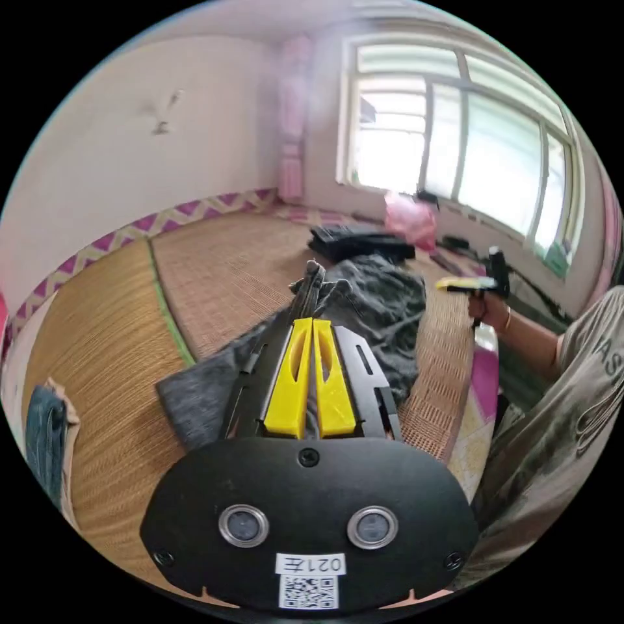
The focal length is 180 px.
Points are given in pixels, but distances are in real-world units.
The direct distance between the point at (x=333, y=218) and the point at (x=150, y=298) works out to 171.8 cm.
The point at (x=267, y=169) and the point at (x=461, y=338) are 280.8 cm apart.
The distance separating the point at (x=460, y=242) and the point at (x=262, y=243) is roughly 185.1 cm.
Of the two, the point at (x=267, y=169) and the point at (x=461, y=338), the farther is the point at (x=267, y=169).
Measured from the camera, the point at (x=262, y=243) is 107.0 cm away.
